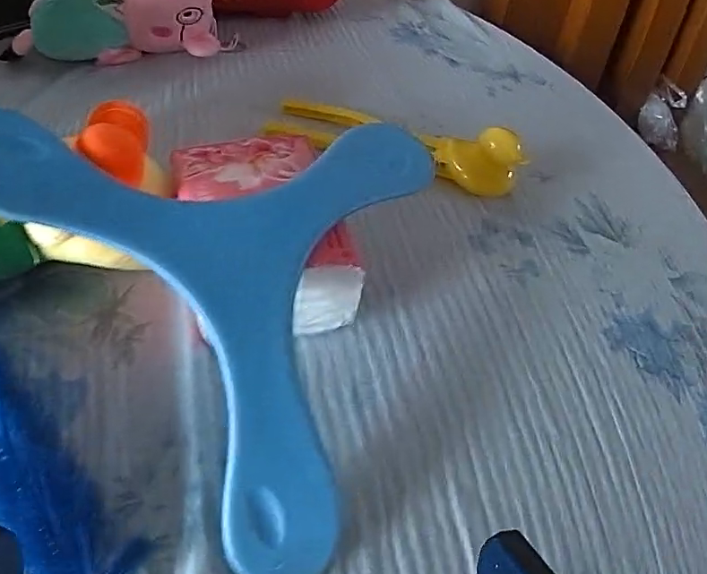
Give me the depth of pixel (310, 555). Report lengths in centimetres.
About 21.8 centimetres
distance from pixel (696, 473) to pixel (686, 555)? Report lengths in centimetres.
About 5.7 centimetres
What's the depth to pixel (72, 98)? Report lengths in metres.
About 0.429 metres
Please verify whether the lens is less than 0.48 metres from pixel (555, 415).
Yes
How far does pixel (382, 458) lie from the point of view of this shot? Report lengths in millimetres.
About 266 millimetres
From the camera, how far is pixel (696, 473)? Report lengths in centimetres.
About 29.4 centimetres
